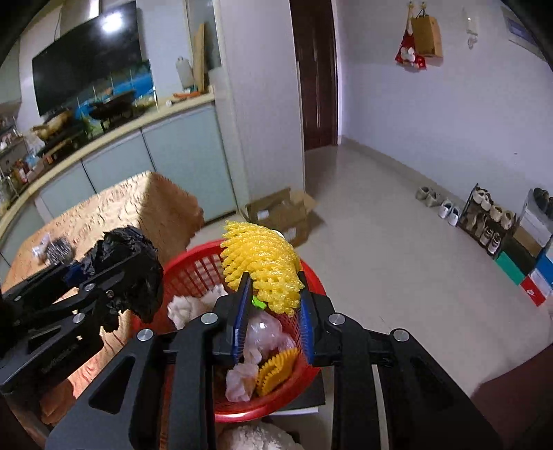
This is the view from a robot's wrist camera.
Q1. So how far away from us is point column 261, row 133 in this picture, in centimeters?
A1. Approx. 84.3 cm

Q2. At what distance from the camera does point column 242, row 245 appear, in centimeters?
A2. Approx. 12.8 cm

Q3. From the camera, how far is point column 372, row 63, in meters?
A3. Approx. 1.300 m

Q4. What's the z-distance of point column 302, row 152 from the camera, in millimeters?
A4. Approx. 1006 mm

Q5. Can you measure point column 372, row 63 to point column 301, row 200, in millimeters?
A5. Approx. 1517 mm

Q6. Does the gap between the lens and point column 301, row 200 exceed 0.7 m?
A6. Yes

